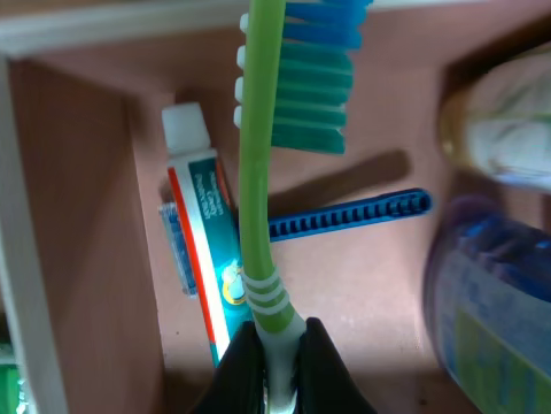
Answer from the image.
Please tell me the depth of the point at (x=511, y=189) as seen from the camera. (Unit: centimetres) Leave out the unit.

17.1

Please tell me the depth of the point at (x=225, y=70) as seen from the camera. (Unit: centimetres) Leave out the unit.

13.9

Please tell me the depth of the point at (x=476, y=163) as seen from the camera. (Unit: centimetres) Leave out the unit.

14.7

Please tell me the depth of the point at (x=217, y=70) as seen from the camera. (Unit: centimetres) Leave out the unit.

13.7

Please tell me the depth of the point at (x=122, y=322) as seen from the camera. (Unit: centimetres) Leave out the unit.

14.4

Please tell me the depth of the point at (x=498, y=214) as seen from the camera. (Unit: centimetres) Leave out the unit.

17.2

